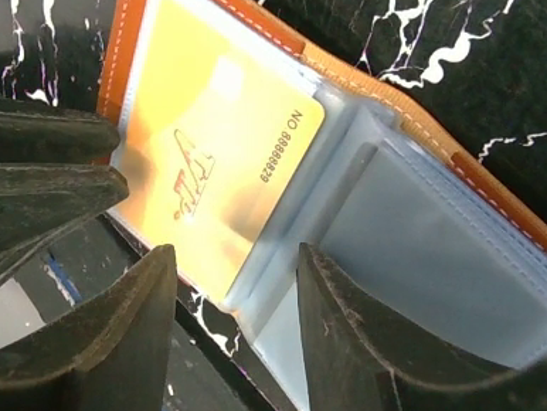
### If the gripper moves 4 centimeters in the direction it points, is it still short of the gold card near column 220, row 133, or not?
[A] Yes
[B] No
[B] No

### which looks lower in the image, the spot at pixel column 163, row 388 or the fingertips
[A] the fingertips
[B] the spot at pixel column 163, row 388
[B] the spot at pixel column 163, row 388

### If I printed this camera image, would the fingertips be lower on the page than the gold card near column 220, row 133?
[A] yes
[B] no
[A] yes

